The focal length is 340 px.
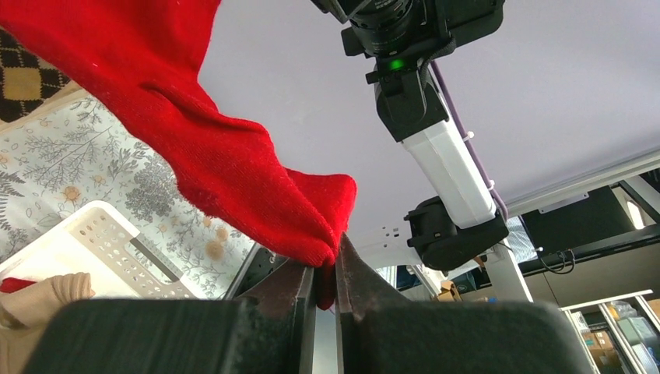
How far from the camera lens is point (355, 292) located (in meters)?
0.076

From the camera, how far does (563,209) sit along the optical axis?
85.6cm

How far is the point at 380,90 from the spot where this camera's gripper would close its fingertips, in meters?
0.209

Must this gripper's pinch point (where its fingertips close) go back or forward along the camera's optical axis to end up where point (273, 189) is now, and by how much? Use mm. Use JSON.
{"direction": "back", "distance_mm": 45}

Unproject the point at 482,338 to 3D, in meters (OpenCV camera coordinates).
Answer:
(0.014, 0.014, 0.031)

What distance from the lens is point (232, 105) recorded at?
0.795 m

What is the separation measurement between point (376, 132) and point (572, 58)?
0.396 m

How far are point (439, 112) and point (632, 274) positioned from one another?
15.203 ft

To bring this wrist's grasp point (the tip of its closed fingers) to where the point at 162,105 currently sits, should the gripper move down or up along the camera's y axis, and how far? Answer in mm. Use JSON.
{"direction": "up", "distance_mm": 46}

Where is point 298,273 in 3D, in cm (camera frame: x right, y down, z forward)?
(-0.9, 2.3, 9.1)

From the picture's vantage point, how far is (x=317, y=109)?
77.1cm

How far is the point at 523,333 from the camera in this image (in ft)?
0.103

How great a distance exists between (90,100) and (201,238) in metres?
0.287

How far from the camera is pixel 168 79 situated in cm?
11.3

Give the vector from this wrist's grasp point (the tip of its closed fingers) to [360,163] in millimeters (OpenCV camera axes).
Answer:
(74, -87, 681)

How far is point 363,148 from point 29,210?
0.614 m

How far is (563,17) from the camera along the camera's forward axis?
1.891ft

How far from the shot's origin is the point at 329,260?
0.335 feet

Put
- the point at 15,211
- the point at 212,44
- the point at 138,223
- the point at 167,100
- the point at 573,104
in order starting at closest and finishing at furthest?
the point at 167,100 < the point at 15,211 < the point at 138,223 < the point at 573,104 < the point at 212,44

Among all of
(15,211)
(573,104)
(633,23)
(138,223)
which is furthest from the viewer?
(573,104)

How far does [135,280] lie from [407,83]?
437mm

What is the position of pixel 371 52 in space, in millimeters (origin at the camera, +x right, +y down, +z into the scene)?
(37, -129, 312)

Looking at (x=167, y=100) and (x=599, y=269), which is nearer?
(x=167, y=100)

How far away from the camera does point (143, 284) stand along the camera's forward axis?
18.10 inches

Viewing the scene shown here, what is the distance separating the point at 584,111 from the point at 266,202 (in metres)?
0.780

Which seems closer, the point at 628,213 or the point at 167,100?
the point at 167,100
